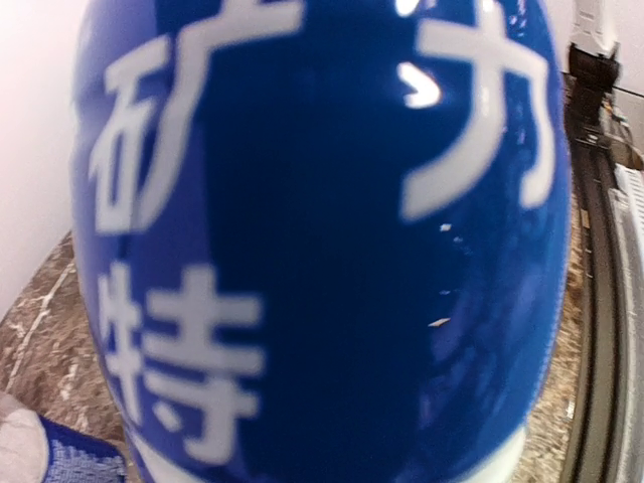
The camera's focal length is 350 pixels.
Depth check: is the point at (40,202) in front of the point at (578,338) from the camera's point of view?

No

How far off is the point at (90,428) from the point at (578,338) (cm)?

47.7 cm

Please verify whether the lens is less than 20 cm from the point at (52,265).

No

